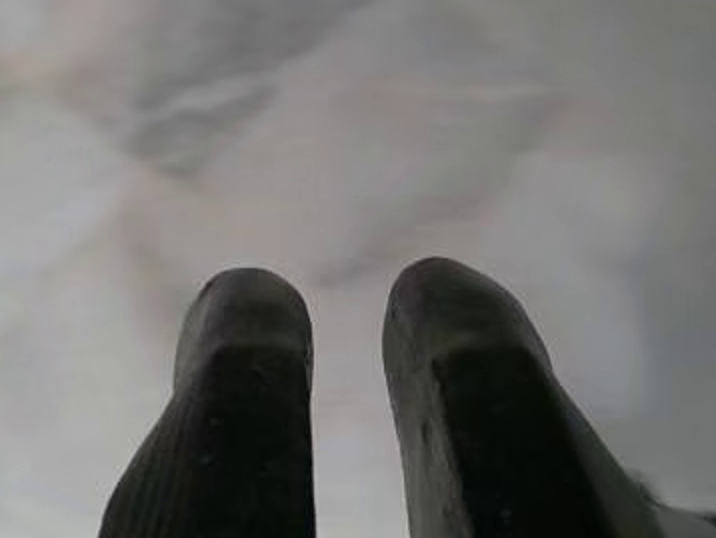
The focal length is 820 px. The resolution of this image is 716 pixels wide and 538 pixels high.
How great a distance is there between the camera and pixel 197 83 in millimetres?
664

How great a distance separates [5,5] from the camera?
0.71m

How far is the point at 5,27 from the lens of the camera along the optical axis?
27.86 inches

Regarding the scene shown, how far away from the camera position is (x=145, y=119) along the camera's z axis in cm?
67.5

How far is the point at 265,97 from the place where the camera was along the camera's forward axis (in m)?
0.64

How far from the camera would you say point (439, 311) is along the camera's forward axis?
0.272ft
